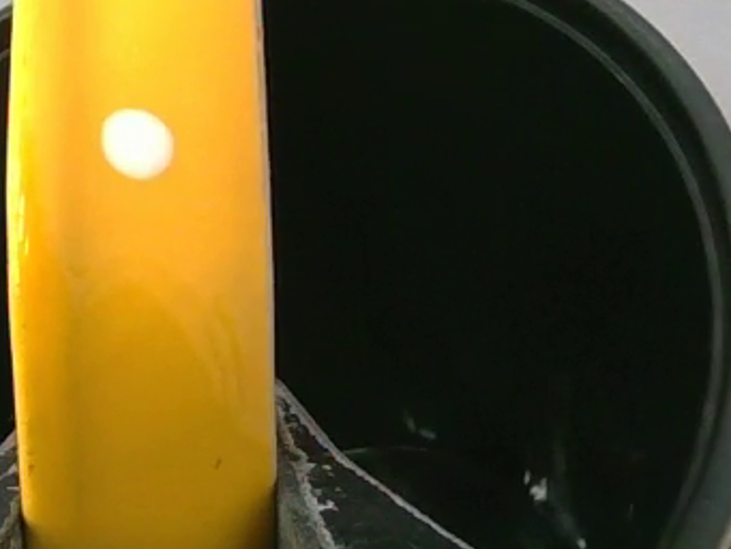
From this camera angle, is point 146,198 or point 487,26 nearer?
point 146,198

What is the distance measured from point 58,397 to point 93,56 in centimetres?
3.1

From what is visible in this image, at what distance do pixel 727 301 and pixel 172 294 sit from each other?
0.109 metres

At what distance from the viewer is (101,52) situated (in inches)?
3.18

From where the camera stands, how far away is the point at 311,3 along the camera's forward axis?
243 millimetres

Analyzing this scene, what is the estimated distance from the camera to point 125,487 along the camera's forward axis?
86 millimetres

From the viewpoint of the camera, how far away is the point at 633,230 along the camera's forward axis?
0.677ft

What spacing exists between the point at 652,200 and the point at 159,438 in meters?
0.136

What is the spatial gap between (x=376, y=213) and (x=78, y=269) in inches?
7.89

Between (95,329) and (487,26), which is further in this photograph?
(487,26)

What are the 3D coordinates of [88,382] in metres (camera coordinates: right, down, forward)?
(-0.026, 0.010, 0.083)

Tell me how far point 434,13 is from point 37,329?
0.170 meters

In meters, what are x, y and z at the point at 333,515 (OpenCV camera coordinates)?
(-0.003, 0.024, 0.092)

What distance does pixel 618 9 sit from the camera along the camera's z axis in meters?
0.198

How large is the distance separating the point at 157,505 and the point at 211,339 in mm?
17

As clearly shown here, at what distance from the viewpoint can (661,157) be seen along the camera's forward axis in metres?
0.188

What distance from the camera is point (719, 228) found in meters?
0.170

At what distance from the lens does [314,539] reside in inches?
3.40

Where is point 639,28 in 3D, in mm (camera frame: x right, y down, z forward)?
(53, -48, 194)

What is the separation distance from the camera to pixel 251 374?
0.091 metres
